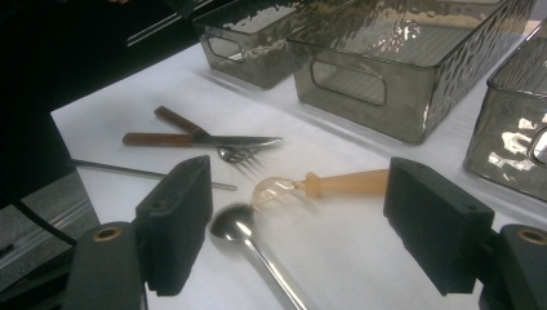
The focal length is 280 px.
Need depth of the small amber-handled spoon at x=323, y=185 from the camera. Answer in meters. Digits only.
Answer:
0.222
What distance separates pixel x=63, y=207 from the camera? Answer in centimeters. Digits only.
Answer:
127.2
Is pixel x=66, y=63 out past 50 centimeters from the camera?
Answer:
yes
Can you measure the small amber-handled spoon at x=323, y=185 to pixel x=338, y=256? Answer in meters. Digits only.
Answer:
0.055
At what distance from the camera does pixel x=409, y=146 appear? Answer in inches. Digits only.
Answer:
9.9
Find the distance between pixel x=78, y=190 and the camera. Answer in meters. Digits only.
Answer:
1.329
